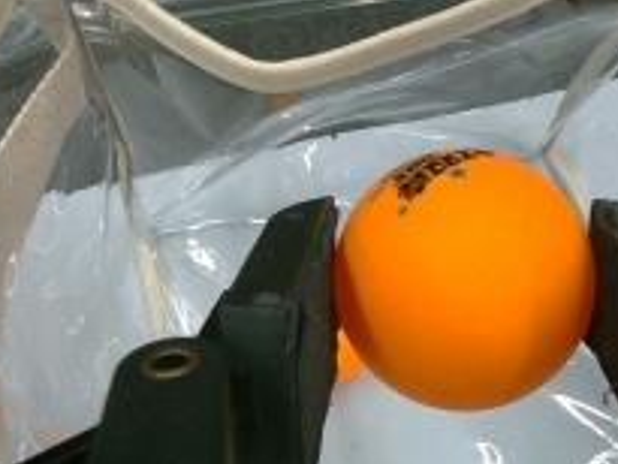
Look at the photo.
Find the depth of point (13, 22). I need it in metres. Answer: Maybe 0.179 m.
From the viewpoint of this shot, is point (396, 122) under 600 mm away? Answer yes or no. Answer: yes
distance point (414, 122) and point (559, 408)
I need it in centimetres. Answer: approx 17.6 cm
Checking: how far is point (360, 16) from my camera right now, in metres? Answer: Around 1.143 m.
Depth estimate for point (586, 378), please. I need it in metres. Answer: I'd say 0.320 m.
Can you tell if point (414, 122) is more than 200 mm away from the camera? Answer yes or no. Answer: yes
